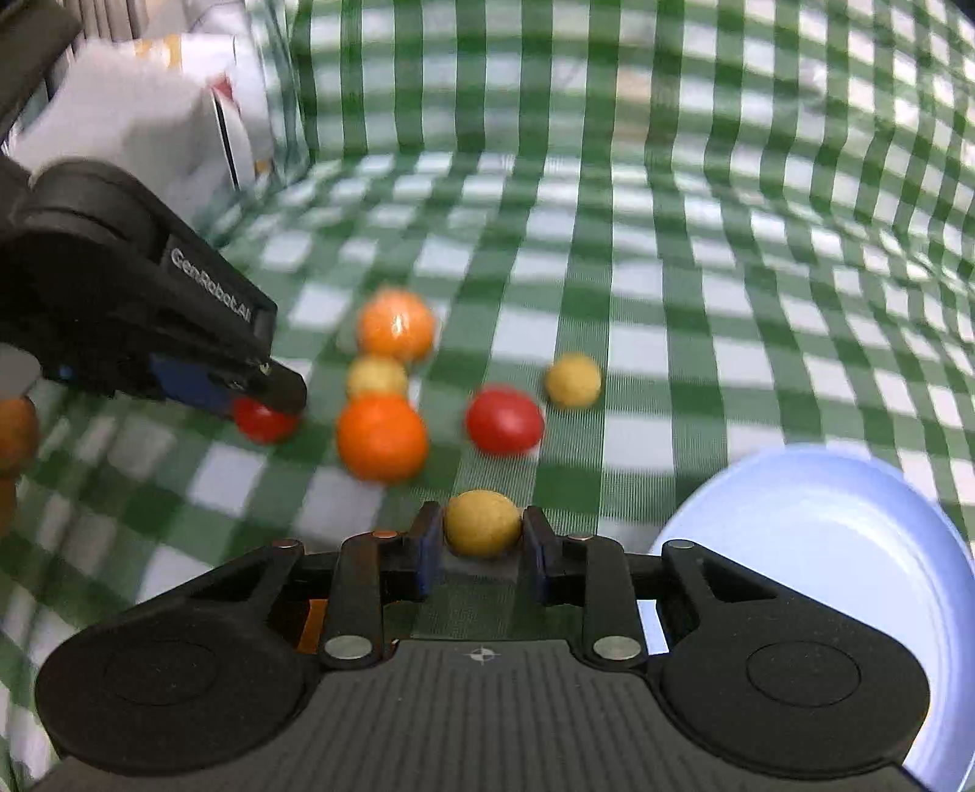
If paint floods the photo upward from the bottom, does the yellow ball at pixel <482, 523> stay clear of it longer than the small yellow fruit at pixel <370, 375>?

no

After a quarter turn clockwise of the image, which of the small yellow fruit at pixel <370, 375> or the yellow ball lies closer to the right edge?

the small yellow fruit

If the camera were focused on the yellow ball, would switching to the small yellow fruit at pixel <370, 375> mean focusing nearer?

no

